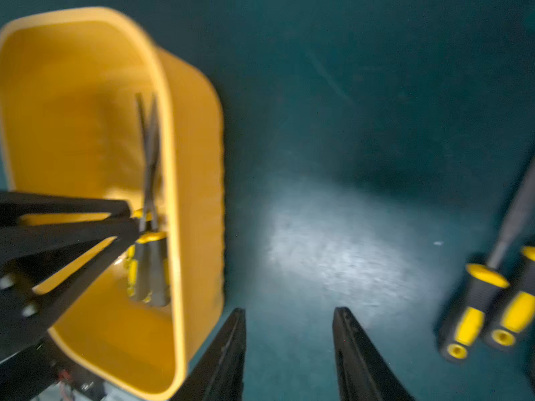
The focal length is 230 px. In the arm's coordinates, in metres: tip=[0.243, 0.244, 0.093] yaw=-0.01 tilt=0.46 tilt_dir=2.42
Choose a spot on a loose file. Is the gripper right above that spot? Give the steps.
Loose file: pixel (471, 312)
Where the gripper would land: (318, 251)
Error right in the picture ≈ 0.096 m
Error up in the picture ≈ -0.022 m
Picture right, in the arm's axes = (cos(yaw), sin(yaw)) = (cos(-0.01), sin(-0.01)) = (1.000, -0.010)
Picture up, in the arm's axes = (-sin(yaw), cos(yaw)) = (0.010, 1.000)
Move = error right × picture right + error up × picture up = 0.096 × (1.000, -0.010) + (-0.022) × (0.010, 1.000) = (0.096, -0.023) m
New position = tip + move = (0.243, 0.244) + (0.096, -0.023) = (0.339, 0.221) m
Distance to move = √(0.096² + (-0.023)²) = 0.099 m
Lined up (within 0.02 m)? 0.099 ≥ 0.02, so no
